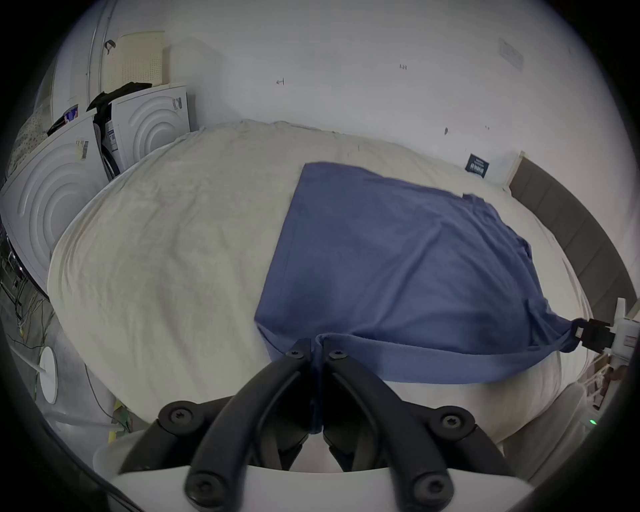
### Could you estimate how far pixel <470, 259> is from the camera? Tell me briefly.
The z-distance from the camera to pixel <470, 259> is 27.6 cm.

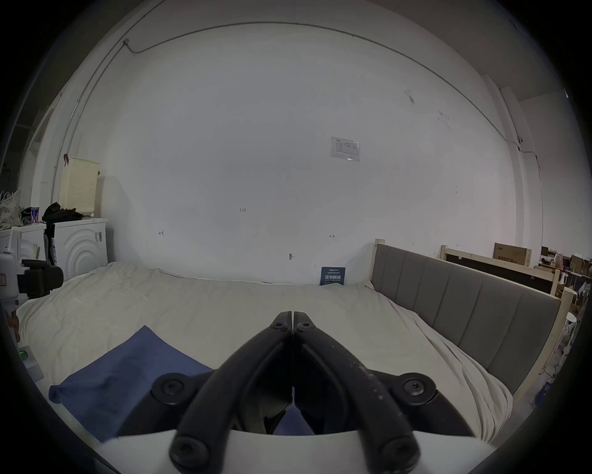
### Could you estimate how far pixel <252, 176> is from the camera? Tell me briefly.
The z-distance from the camera to pixel <252, 176> is 109.2 cm.

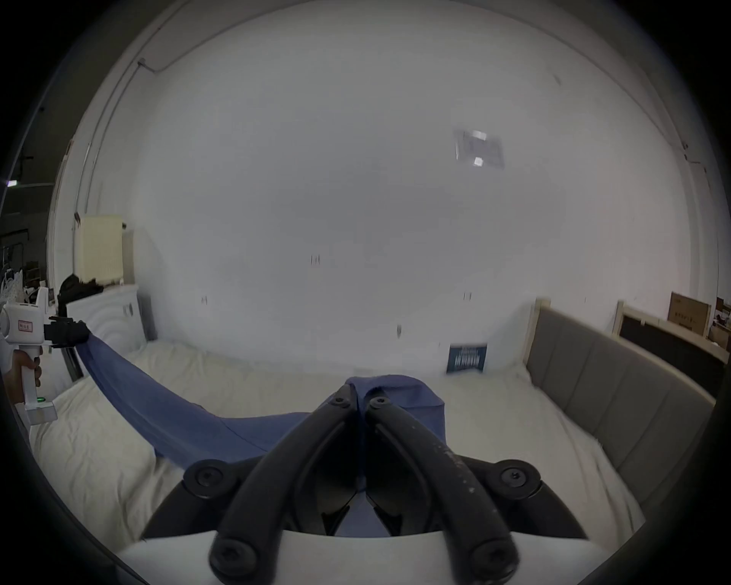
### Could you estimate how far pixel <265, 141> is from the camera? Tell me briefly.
The z-distance from the camera to pixel <265, 141> is 76.5 cm.

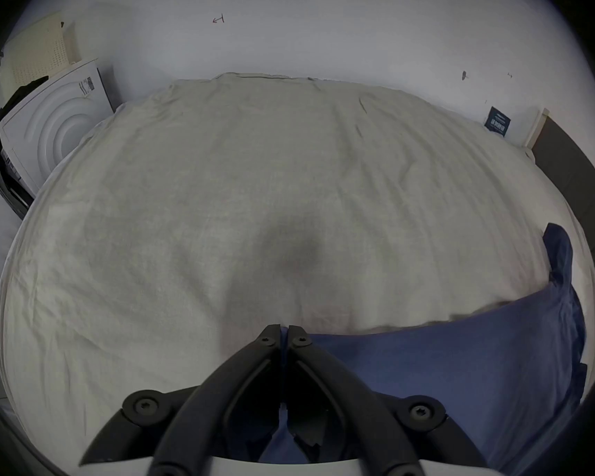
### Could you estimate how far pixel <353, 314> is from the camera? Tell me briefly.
The z-distance from the camera to pixel <353, 314> is 12.1 cm.

